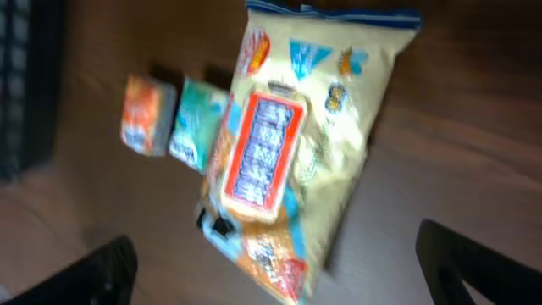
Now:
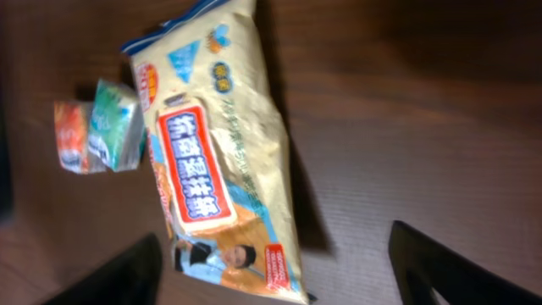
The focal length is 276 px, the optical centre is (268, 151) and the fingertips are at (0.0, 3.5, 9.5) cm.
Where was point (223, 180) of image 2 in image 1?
[283, 183]
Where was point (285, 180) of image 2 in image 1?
[337, 212]
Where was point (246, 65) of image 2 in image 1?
[364, 103]
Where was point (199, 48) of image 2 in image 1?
[327, 58]
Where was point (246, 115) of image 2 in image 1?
[338, 141]
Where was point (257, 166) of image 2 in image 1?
[319, 187]
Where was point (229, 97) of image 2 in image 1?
[333, 118]
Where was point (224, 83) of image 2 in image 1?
[334, 104]
